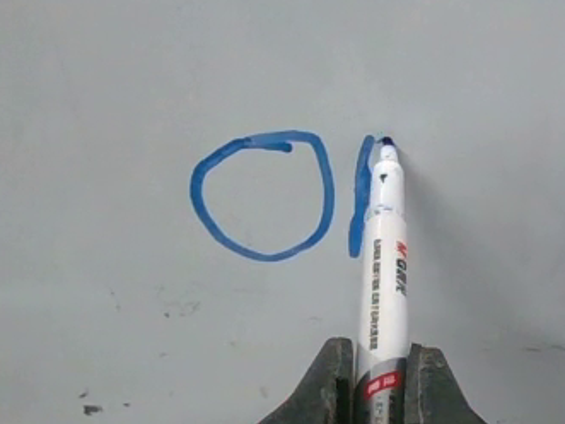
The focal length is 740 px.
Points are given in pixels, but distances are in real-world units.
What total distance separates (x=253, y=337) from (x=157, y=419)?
0.051 m

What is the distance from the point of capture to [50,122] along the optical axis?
0.195 m

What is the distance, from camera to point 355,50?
18.1cm

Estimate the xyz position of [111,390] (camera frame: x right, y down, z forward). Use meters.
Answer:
(-0.054, 0.058, 0.250)

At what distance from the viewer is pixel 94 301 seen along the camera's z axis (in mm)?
228

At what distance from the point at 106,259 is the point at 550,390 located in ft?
0.508

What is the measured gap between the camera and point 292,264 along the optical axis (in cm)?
21.8

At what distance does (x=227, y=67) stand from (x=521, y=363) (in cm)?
13.9

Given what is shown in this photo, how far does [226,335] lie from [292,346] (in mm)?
21

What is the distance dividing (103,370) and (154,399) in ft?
0.066

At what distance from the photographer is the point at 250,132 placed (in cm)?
19.4

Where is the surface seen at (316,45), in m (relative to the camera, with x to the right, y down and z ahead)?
(0.009, -0.039, 0.180)

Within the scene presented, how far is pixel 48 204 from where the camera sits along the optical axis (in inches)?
8.22

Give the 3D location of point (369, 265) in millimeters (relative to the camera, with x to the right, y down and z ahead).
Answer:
(19, 12, 158)

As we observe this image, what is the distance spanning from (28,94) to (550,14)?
0.125 m

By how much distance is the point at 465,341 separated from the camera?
0.236m

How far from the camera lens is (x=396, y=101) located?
0.188 metres

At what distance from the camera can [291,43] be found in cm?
18.0
